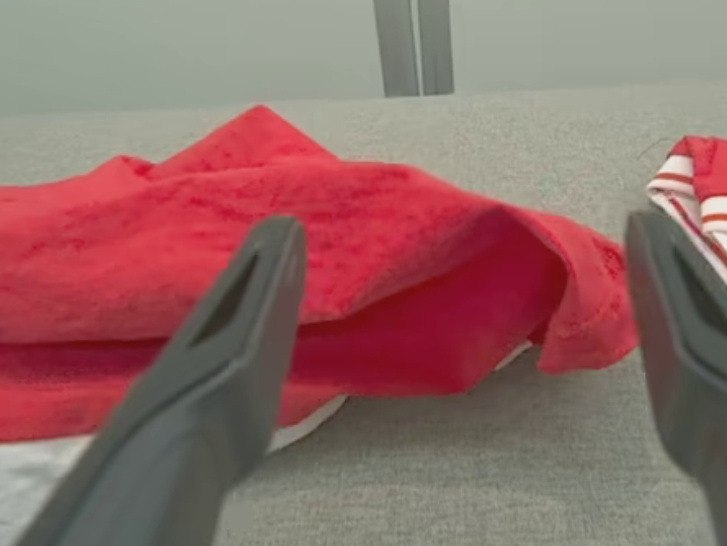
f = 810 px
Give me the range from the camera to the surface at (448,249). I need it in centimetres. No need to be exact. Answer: 22
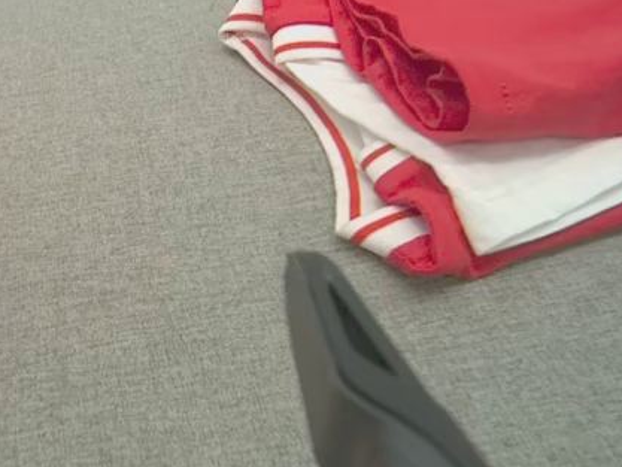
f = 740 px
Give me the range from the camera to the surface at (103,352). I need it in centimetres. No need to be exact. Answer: 21
